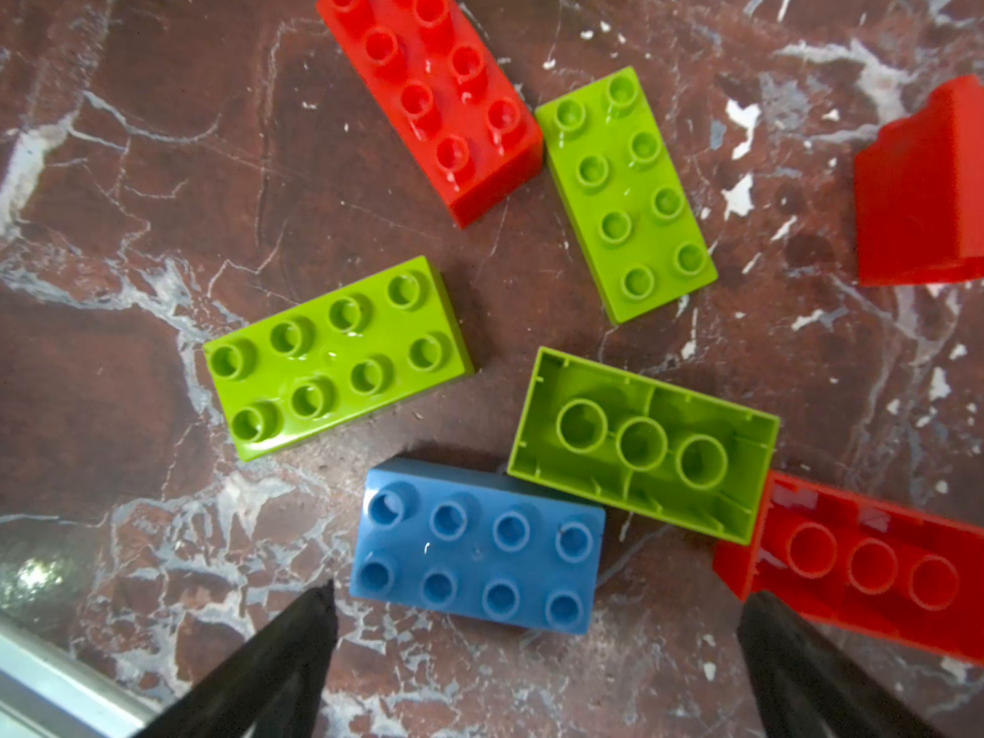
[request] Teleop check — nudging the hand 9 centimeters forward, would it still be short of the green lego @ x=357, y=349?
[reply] no
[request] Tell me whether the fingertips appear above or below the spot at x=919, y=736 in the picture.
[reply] above
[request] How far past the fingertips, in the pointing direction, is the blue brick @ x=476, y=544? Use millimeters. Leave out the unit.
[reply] 16
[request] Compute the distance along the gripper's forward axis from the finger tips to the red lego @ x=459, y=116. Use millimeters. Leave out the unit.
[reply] 68
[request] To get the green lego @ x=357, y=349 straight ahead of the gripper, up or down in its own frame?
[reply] up
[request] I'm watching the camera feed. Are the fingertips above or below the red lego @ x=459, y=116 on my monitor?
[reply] below
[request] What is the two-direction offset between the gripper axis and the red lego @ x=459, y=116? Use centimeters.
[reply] left by 1.8; up by 9.4
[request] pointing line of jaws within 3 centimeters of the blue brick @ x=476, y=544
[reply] yes
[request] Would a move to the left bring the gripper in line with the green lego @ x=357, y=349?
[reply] yes
